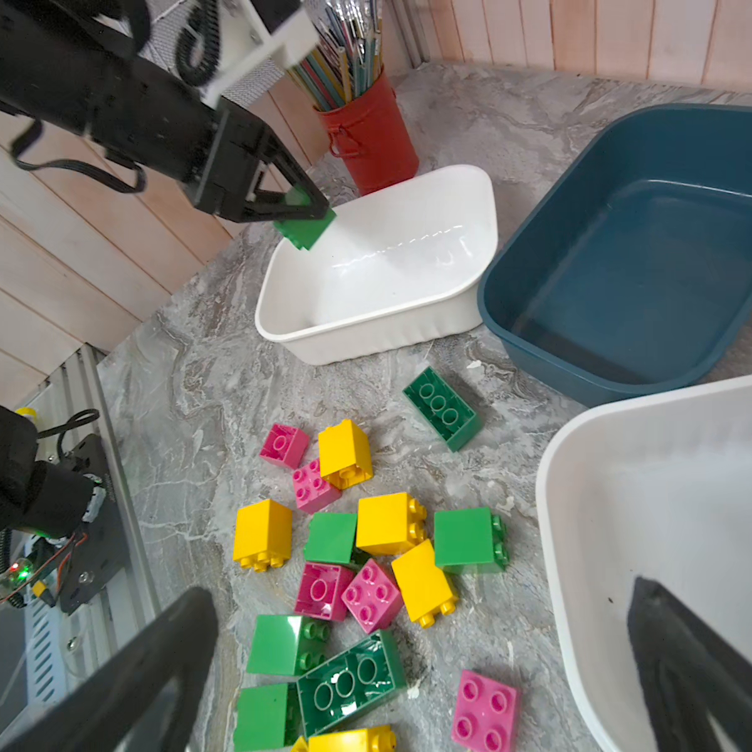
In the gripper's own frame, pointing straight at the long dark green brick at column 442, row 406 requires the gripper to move down.
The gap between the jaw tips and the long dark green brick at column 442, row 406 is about 0.253 m.
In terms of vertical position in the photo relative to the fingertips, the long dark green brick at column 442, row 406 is further up.
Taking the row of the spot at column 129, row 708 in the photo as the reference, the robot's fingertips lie above it.
